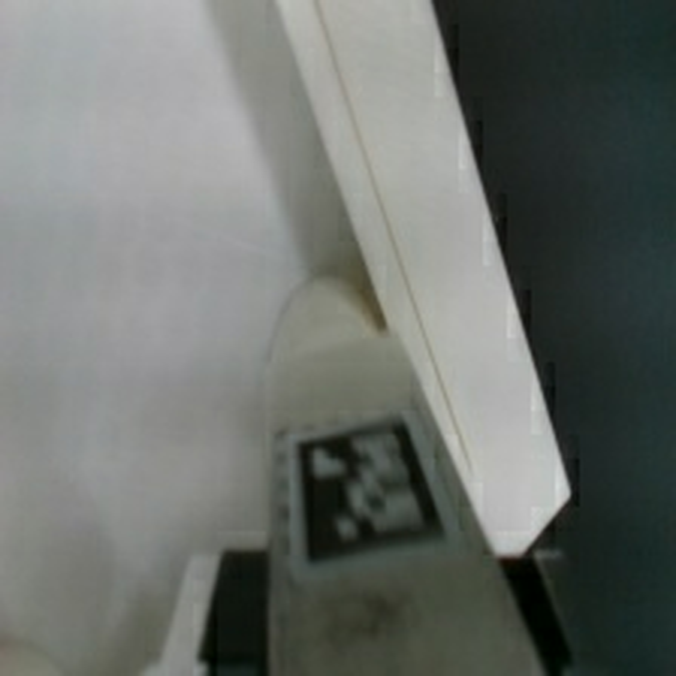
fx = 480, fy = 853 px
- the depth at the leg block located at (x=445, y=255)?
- 11.3 centimeters
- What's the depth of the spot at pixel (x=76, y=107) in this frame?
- 12.2 centimeters
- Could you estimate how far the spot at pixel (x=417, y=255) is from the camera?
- 11.2 centimeters
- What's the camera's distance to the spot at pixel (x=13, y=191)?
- 12.4 centimeters
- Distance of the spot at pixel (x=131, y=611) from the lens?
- 14.8 centimeters
